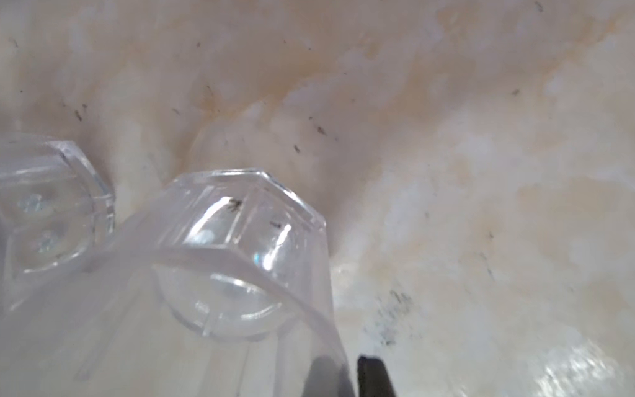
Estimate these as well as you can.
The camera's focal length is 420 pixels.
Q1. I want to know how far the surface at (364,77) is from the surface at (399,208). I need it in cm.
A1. About 4.6cm

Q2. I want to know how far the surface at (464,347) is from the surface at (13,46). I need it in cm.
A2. About 21.0cm

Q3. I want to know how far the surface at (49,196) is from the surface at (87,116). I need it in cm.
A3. About 3.5cm

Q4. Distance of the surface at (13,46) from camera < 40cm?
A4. Yes

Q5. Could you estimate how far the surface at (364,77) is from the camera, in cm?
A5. About 14.8cm

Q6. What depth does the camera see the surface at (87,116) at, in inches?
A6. About 6.8in

